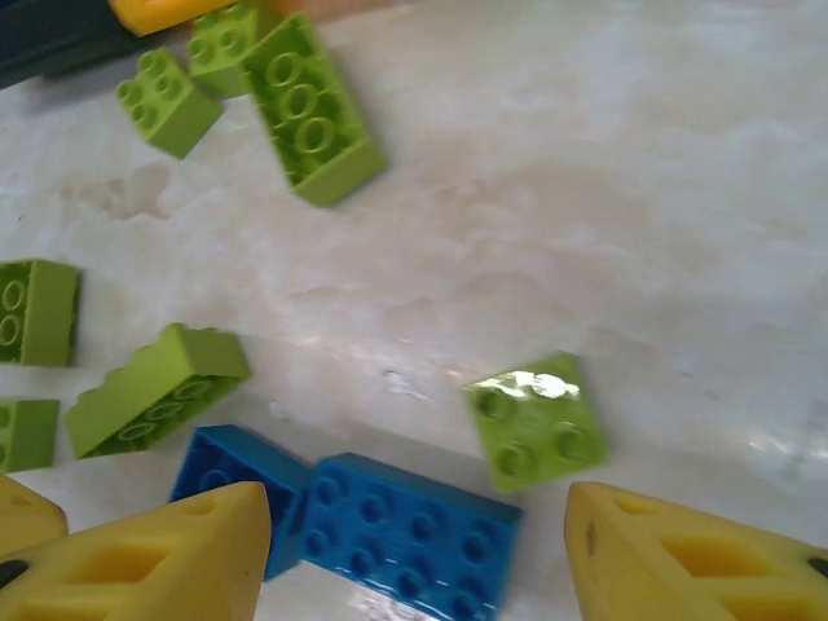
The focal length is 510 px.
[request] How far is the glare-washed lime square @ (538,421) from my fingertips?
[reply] 56 mm
